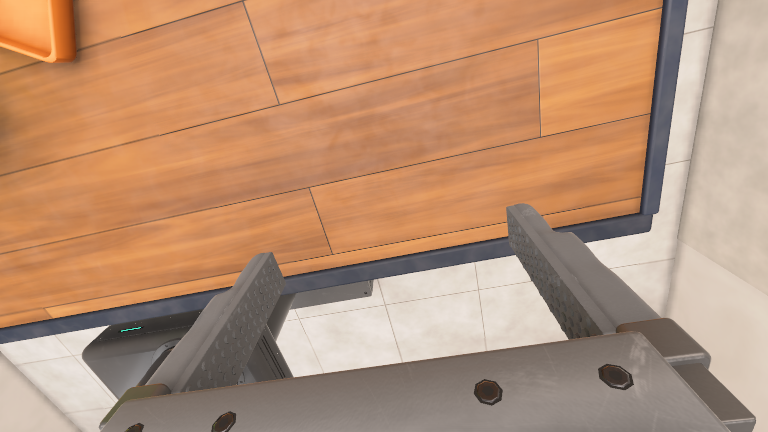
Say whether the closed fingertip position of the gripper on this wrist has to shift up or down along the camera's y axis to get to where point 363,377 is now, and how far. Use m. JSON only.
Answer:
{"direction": "down", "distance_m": 0.017}

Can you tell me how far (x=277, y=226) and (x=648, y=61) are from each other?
0.55m

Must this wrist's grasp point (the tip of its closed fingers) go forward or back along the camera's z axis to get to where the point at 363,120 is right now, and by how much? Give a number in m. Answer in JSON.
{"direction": "forward", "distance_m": 0.280}

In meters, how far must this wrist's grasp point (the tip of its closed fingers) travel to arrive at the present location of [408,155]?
0.32

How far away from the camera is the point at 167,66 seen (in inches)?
16.27

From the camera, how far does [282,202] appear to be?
491mm

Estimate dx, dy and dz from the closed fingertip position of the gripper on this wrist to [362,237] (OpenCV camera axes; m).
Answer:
(-0.036, 0.019, 0.359)

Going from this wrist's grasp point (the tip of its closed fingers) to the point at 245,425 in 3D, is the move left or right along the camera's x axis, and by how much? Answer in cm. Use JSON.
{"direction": "left", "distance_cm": 2.8}

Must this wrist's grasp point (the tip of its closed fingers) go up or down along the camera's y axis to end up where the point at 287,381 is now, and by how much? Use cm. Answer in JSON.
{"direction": "down", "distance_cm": 2.0}

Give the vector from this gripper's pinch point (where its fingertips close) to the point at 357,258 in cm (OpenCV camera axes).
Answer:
(-4.6, 5.5, 37.6)

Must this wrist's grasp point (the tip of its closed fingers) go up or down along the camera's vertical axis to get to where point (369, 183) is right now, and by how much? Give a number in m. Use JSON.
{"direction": "up", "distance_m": 0.063}

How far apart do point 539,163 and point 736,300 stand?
131.1cm

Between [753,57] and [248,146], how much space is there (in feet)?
4.61

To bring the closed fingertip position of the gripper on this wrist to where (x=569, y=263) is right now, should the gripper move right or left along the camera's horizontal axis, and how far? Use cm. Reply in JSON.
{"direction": "right", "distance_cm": 5.5}

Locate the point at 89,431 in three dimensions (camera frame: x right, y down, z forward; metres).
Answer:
(-1.937, 1.418, 2.117)

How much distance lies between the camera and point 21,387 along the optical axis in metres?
1.87

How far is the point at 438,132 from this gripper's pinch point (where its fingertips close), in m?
0.32

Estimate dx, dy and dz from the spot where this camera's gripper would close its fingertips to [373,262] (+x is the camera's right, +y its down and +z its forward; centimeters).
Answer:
(-1.9, 6.1, 37.3)

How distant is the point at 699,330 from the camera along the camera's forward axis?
1349 mm

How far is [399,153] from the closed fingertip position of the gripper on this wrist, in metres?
0.32
